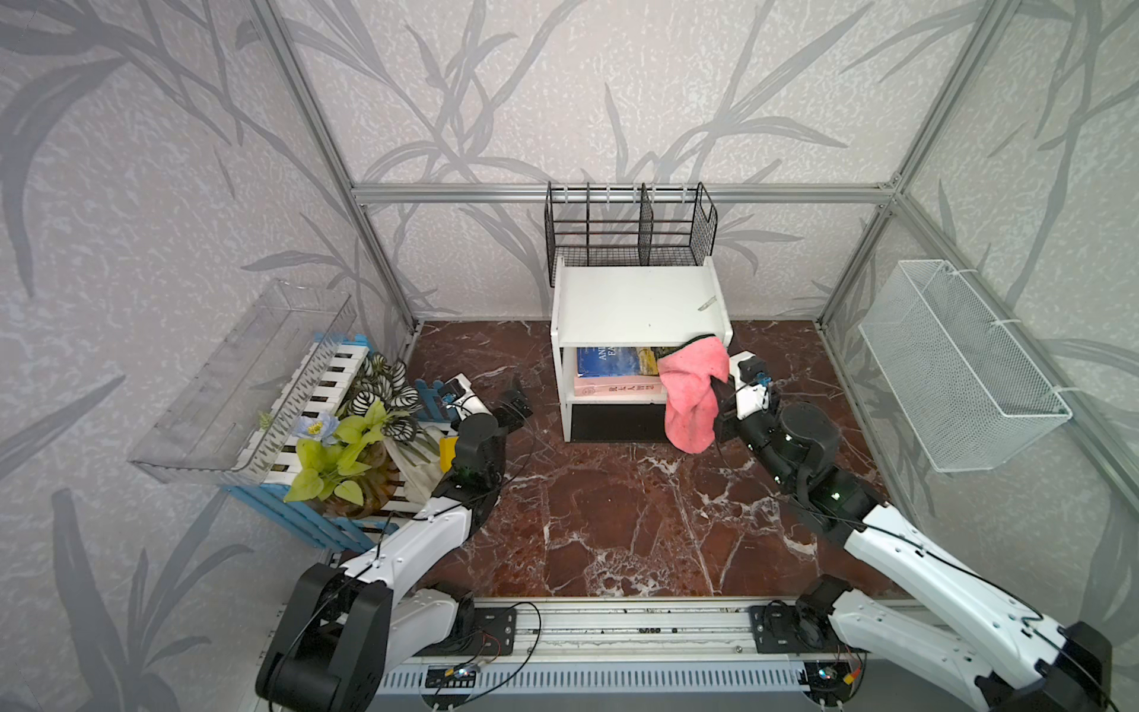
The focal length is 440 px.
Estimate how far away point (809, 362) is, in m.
1.148
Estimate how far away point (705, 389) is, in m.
0.703
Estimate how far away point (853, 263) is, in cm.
110.2
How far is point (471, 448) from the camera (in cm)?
61.9
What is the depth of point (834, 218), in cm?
104.0
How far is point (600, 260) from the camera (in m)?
1.105
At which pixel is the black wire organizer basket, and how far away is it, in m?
(676, 222), 1.048 m
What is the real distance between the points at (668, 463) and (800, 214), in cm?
66.1
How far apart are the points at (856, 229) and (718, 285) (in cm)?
53.2
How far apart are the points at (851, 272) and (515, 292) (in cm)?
88.1
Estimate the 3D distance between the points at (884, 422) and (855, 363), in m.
0.183
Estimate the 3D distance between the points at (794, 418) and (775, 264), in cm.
72.5
